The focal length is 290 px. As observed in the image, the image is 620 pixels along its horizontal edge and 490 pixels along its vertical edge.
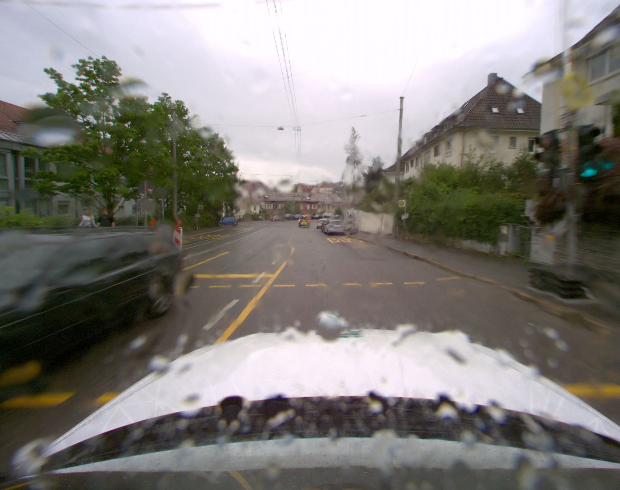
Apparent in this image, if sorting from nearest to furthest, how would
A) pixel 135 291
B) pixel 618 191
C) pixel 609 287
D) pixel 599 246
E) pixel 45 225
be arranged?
pixel 135 291 < pixel 618 191 < pixel 609 287 < pixel 599 246 < pixel 45 225

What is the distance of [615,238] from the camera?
5718mm

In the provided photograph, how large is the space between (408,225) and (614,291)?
1427cm

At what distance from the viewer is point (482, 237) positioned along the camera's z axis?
10889 mm

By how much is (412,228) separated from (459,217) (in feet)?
18.9

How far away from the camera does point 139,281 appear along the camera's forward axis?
433cm

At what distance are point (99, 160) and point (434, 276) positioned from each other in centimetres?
2399

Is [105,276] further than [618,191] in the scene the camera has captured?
No

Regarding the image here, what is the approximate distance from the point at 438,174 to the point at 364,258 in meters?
8.77

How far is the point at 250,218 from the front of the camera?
6871cm

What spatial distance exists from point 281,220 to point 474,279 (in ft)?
210

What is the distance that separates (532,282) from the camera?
17.0 ft

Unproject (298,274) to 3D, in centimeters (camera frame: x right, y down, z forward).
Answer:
(-28, 82, 860)

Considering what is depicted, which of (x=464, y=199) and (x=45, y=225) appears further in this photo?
(x=45, y=225)

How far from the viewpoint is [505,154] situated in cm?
2233

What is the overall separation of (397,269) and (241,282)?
4517mm

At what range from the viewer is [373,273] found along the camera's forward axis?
8.40 m

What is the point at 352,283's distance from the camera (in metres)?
7.21

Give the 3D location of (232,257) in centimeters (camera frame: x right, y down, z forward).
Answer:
(-313, 48, 1252)

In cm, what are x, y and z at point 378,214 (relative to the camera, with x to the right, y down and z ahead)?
(644, -278, 2651)

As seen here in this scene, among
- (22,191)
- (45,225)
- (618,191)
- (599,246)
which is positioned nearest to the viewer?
(618,191)

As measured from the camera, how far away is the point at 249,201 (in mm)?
80964
